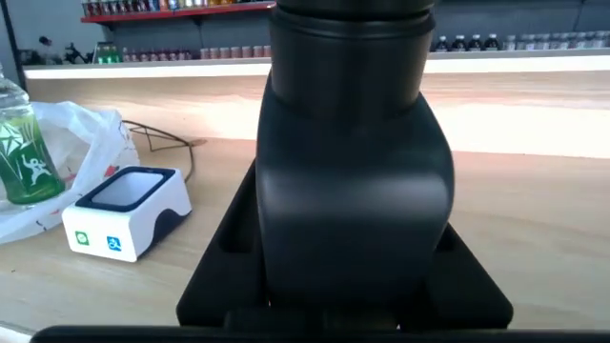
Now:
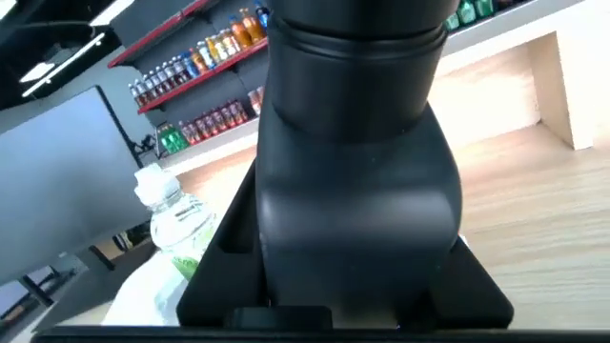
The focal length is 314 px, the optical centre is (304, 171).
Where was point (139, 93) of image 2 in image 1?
[89, 2]
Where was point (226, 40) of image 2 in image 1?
out of view
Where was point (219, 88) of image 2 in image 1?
[175, 32]
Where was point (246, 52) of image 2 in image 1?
[213, 10]
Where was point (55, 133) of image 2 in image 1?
out of view
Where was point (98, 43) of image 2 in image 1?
out of view
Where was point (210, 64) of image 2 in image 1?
[172, 4]
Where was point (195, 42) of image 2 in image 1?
out of view
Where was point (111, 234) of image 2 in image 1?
out of view
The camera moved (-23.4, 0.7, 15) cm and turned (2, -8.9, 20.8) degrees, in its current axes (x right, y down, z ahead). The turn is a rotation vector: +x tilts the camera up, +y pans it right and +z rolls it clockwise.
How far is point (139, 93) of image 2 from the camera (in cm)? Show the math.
Same point in image 1: (89, 2)
Lens distortion: small
With the camera's turn undone = (89, 2) rotated by (-2, 8.9, -20.8) degrees = (118, 100)
Shift in x = 118 - 139 = -21 px
Pixels from centre = 118 - 304 = -186 px
Depth = (focal length * move right - pixels from centre * move ahead) / shift = (314 * (-23.4) - (-186) * 15) / (-21) = (-7347.6 - (-2790)) / (-21) = -4557.6 / (-21) = 217.0 cm
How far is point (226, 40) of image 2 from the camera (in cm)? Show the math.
Same point in image 1: out of view, so can't triangulate
Depth by eye ≈ 191.6 cm
